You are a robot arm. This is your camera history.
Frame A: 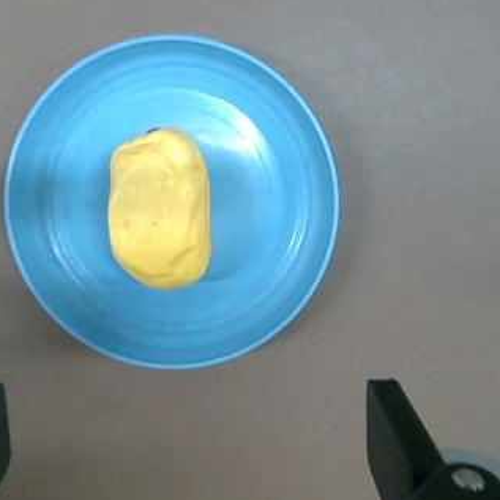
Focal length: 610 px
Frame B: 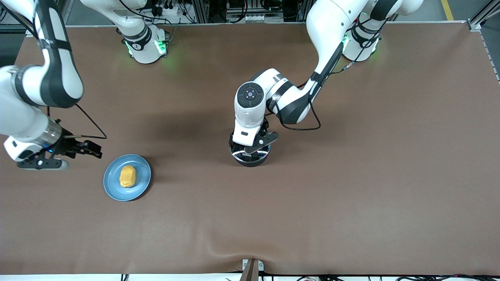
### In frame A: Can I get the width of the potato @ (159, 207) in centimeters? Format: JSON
{"answer_cm": 5.6}

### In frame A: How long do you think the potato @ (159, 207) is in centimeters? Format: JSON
{"answer_cm": 8.9}

